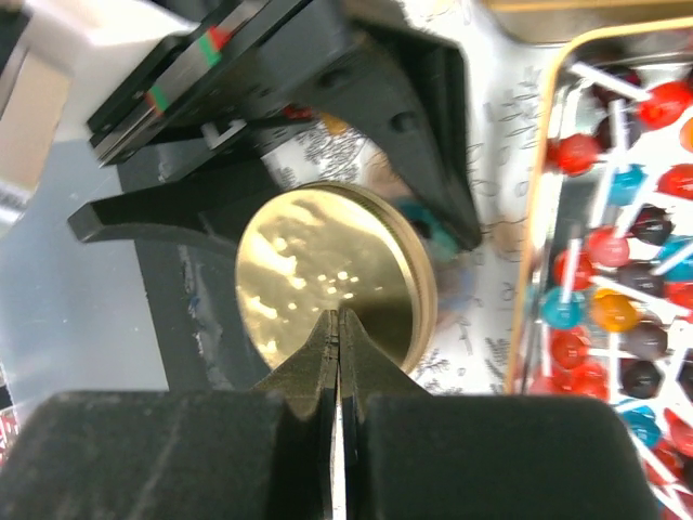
camera distance: the point at 561,343 less than the point at 171,317? Format: JSON
Answer:
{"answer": true}
How far is the point at 171,317 away from the point at 561,343, in cm? Format: JSON
Answer:
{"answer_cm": 26.8}
I'd like the distance from the camera to the point at 31,271. (in cm) Format: JSON
Answer:
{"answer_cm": 44.2}
What depth does the camera see the point at 139,20 at, in cm? Format: JSON
Answer:
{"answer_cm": 9.9}
how far is it the point at 38,59 to the point at 31,271
(in cm) Format: JSON
Answer:
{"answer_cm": 44.6}
